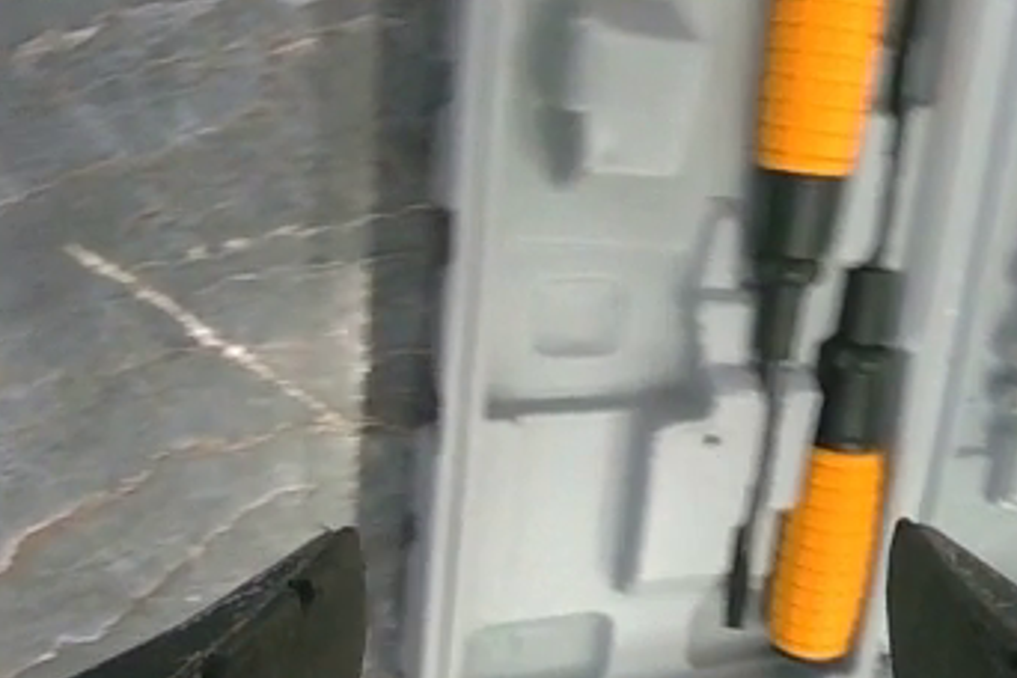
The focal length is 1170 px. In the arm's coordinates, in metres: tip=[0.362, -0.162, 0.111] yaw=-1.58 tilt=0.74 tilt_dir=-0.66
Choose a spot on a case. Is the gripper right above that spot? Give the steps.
Case: at (593, 444)
Spot straight below the gripper: (385, 380)
Error right in the image ≈ 0.040 m
Error up in the image ≈ -0.016 m
Image right, in the arm's axes = (cos(yaw), sin(yaw)) = (cos(-1.58), sin(-1.58)) = (-0.009, -1.000)
Image up, in the arm's axes = (-sin(yaw), cos(yaw)) = (1.000, -0.009)
Move = error right · image right + error up · image up = 0.040 · (-0.009, -1.000) + (-0.016) · (1.000, -0.009) = (-0.016, -0.040) m
Goal = tip + move = (0.362, -0.162) + (-0.016, -0.040) = (0.346, -0.202) m
Distance to move = √((-0.016)² + (-0.040)²) = 0.043 m
Lined up (within 0.02 m)? 0.043 ≥ 0.02, so no
